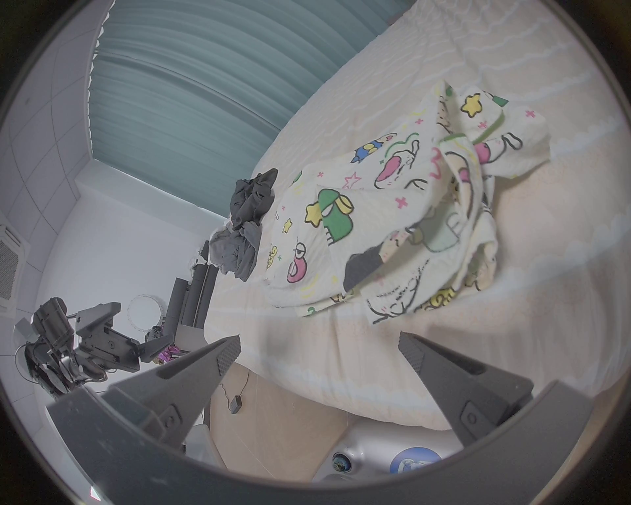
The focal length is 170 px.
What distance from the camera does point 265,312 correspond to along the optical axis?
294mm

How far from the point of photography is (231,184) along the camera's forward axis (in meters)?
1.928

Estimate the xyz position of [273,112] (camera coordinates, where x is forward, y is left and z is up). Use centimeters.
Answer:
(123.2, 37.2, 124.7)

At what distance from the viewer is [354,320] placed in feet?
0.504

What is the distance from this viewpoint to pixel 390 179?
134 millimetres

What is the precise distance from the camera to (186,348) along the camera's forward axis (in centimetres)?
165.6

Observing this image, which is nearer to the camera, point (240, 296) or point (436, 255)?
point (436, 255)

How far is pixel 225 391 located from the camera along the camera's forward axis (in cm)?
132.9

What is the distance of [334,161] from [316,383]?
10.73 inches

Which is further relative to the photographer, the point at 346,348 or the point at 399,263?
the point at 346,348

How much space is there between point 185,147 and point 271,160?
1441 mm

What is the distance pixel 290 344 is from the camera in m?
0.214

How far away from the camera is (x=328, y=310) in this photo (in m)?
0.182

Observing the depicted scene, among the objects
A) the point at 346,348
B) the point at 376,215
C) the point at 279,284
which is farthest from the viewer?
the point at 279,284

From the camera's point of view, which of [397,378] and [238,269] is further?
[238,269]

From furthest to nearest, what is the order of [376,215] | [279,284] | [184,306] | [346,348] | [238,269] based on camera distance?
[184,306], [238,269], [279,284], [346,348], [376,215]

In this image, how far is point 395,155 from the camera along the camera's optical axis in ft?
0.446

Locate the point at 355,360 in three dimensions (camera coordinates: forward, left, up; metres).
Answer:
(0.138, -0.037, -0.099)

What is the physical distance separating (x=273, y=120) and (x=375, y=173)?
166.9 cm

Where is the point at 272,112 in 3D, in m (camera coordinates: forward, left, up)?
(1.235, 0.376, 1.246)

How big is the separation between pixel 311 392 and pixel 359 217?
205mm

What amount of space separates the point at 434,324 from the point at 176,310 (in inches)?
95.41
